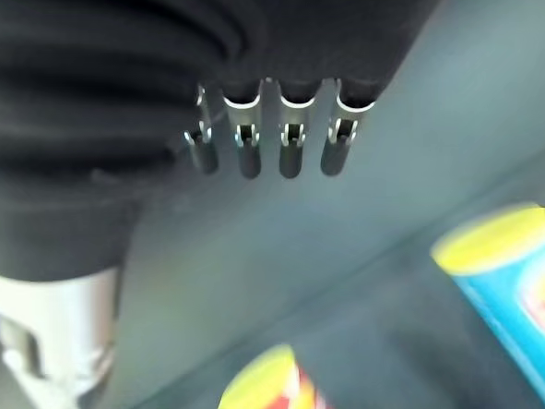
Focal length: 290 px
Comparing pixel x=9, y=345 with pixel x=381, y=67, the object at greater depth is pixel x=9, y=345.
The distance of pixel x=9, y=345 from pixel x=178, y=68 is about 19 cm.
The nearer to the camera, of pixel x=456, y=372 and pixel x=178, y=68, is pixel x=178, y=68.
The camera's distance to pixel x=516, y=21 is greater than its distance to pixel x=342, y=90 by 22 cm.
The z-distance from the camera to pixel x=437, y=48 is 33 cm.
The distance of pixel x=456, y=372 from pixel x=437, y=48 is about 36 cm.
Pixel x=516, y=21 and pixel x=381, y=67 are 38 cm apart.
